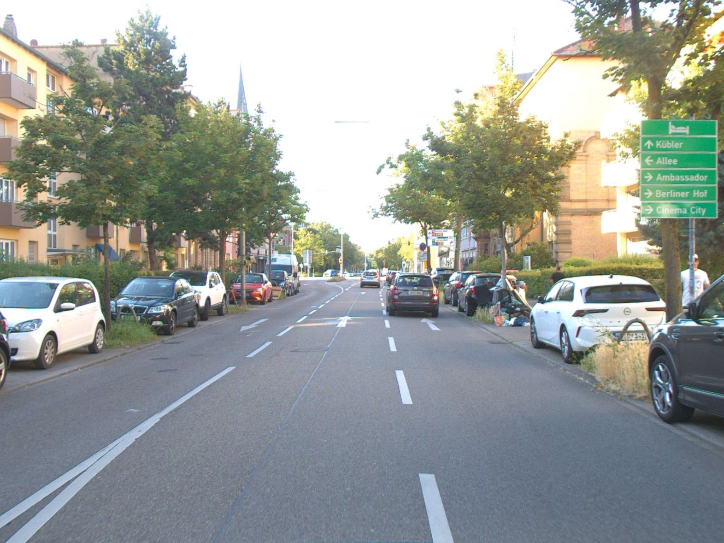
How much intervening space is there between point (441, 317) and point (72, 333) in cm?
1458

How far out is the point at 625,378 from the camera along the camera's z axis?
10.2m

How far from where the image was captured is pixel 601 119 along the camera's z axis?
51.0m

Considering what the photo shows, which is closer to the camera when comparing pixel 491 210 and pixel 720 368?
pixel 720 368

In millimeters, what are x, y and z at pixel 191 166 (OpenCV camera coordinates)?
(-7176, -4216, 31078)

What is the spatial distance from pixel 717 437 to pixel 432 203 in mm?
44618

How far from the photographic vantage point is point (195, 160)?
91.3 feet

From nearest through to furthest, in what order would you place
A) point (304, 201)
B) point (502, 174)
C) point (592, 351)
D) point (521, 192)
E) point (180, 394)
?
point (180, 394)
point (592, 351)
point (502, 174)
point (521, 192)
point (304, 201)

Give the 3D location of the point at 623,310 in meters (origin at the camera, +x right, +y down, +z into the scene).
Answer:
(4.16, 0.59, 11.94)

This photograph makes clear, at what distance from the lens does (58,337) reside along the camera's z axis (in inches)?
504

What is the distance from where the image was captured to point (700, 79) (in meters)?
10.2

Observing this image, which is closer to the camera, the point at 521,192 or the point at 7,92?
the point at 521,192

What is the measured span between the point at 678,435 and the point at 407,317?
18.0 m

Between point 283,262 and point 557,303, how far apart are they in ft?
121

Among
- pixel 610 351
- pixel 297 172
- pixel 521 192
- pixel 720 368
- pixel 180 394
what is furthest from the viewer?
pixel 297 172

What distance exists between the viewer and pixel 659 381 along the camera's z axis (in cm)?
830

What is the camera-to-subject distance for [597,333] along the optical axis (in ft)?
40.6

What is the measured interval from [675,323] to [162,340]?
1280 centimetres

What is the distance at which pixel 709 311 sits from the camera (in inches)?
285

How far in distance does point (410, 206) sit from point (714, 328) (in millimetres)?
43758

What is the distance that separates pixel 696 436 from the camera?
7.38 meters

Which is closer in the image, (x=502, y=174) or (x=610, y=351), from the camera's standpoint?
(x=610, y=351)

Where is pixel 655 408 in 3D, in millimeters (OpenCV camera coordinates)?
(3400, 1515, 8715)
